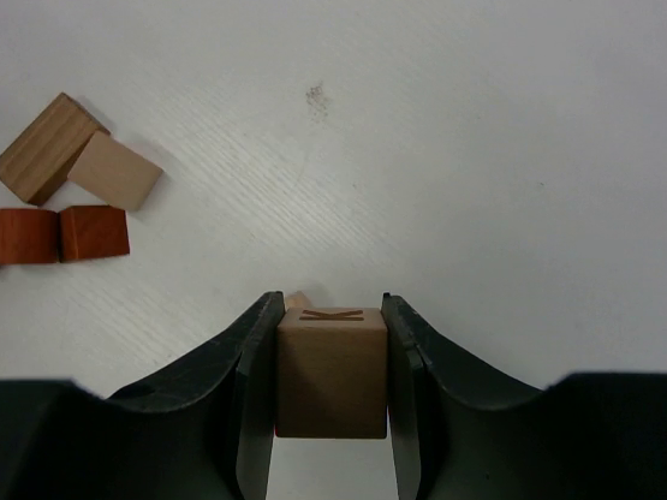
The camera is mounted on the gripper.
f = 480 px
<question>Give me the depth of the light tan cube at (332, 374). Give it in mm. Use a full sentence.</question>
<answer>In camera coordinates, the light tan cube at (332, 374) has a depth of 118 millimetres.</answer>
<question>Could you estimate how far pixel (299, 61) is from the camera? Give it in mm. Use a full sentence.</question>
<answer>The estimated depth of pixel (299, 61) from the camera is 274 millimetres.</answer>
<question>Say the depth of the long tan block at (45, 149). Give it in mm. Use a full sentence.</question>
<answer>From where the picture was taken, the long tan block at (45, 149) is about 256 millimetres away.</answer>
